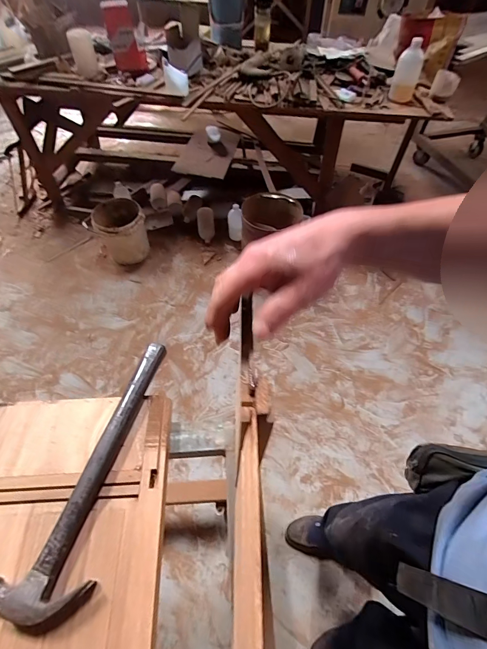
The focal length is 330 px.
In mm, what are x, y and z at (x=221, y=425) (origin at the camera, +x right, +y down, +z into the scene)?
(-40, 180, 590)

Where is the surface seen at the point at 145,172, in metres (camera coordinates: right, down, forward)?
(-0.619, -0.967, 2.103)

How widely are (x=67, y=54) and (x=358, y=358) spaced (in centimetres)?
184.5

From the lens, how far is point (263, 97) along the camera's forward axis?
1334 mm

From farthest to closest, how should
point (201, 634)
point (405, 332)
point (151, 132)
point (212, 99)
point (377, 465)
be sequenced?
point (151, 132) → point (405, 332) → point (212, 99) → point (377, 465) → point (201, 634)

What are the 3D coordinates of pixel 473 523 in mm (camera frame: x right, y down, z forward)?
(244, 212, 352)

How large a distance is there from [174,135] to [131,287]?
115.4 cm

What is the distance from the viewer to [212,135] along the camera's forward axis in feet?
6.653

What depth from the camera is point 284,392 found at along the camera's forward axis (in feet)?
4.551

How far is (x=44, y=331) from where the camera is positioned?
5.032 feet

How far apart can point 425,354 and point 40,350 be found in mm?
1722

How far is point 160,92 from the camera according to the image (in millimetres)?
1315

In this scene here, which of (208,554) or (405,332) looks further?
(405,332)

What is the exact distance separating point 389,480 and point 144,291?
1.344 meters

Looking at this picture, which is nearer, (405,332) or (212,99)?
(212,99)

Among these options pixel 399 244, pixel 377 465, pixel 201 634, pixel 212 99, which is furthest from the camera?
pixel 212 99

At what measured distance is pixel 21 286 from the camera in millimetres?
1669

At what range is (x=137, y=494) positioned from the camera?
50.3 cm

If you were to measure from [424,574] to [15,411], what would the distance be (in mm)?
645

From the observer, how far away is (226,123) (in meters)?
2.060

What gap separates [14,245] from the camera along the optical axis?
1.801m

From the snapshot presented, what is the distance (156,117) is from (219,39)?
3.540ft

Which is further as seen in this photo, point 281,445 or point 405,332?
point 405,332
